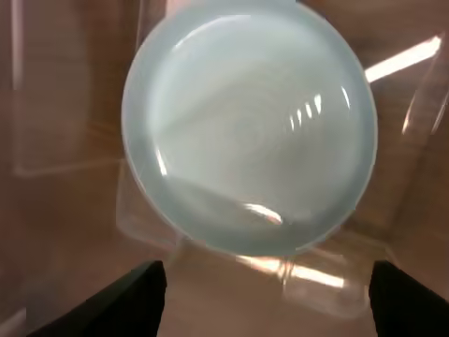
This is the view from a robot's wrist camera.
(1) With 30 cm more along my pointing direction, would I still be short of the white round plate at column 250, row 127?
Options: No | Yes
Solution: No
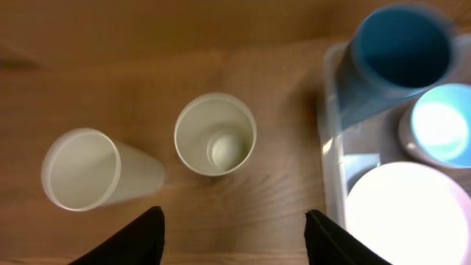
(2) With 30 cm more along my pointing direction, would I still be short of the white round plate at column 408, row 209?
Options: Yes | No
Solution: No
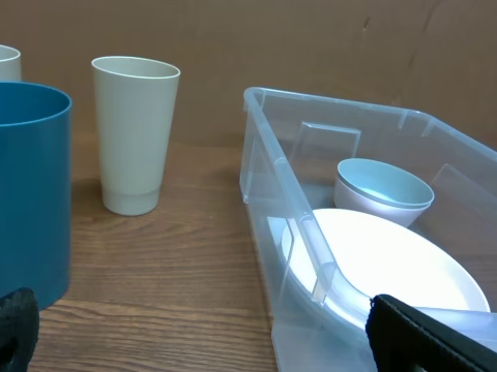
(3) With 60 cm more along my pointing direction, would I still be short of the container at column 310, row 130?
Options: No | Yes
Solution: No
